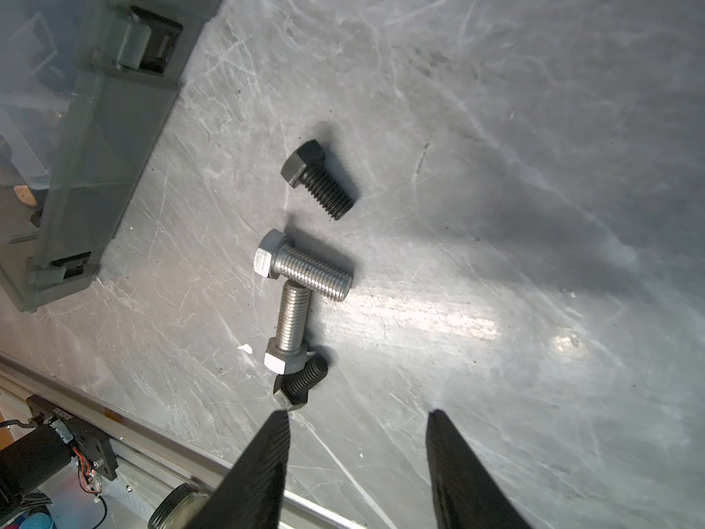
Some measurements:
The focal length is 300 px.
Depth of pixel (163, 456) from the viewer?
Approximately 33.9 centimeters.
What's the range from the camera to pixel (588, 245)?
It's roughly 11.2 centimeters from the lens.
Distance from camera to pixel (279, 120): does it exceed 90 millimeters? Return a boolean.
True
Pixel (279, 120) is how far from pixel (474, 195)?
10.2 centimeters
